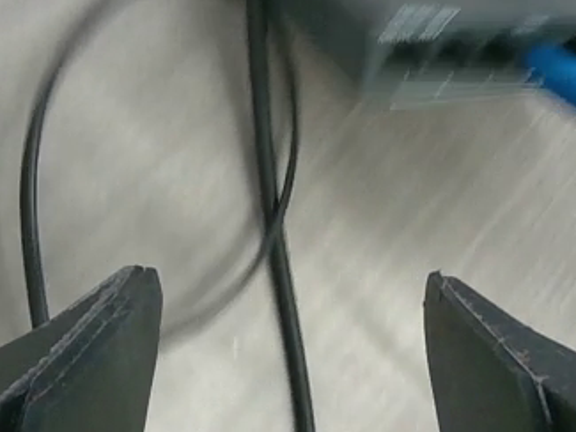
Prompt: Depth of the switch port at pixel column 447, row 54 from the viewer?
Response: About 8.1 in

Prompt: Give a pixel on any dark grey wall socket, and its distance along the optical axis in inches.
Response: Can't see any dark grey wall socket

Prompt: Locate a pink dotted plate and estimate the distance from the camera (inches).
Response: No pink dotted plate visible

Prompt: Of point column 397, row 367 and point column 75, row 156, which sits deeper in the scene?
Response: Point column 397, row 367

